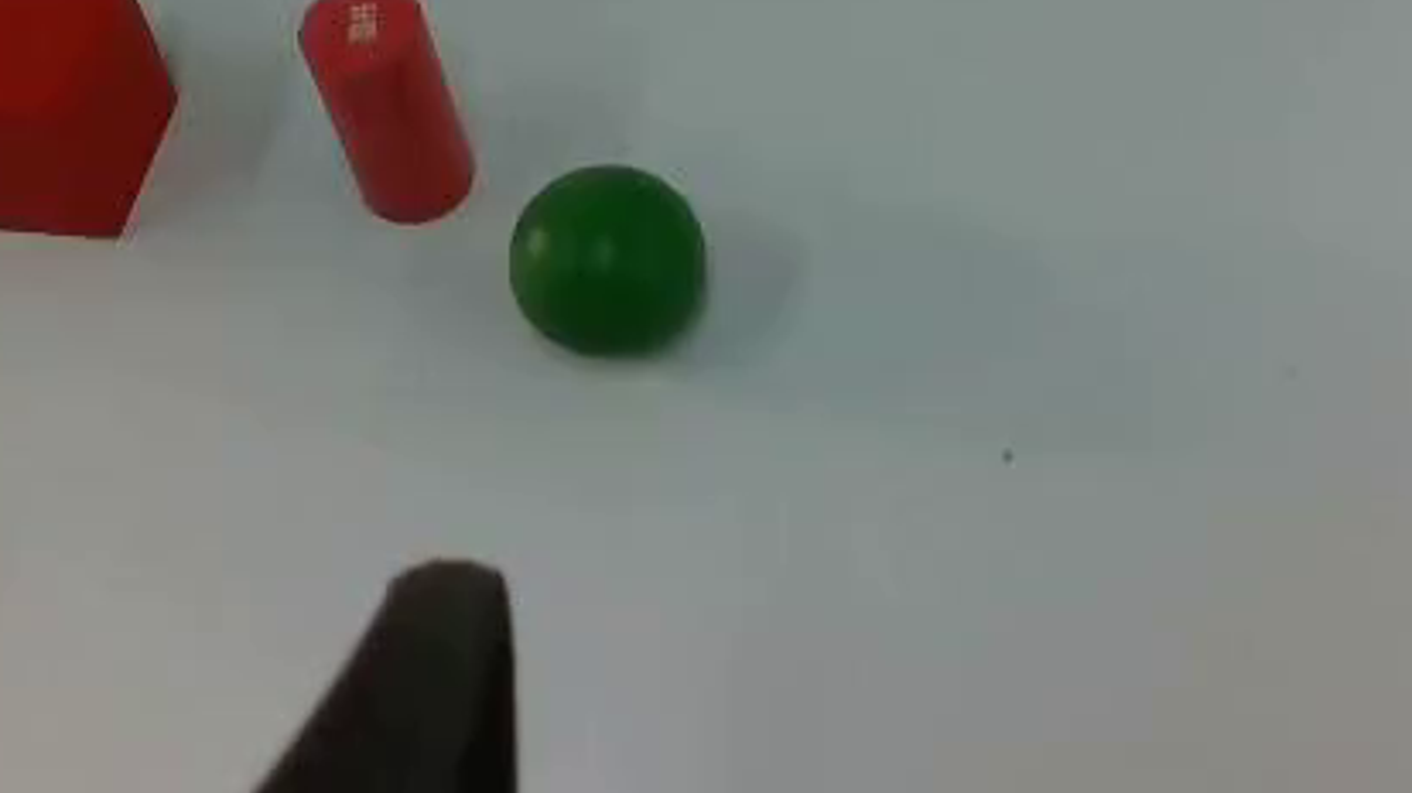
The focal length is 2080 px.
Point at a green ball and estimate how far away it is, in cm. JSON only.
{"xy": [610, 247], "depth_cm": 44.9}
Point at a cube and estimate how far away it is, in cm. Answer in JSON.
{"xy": [25, 100], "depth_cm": 48.4}
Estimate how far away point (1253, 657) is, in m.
0.409
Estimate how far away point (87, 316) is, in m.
0.503
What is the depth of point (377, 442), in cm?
46.9
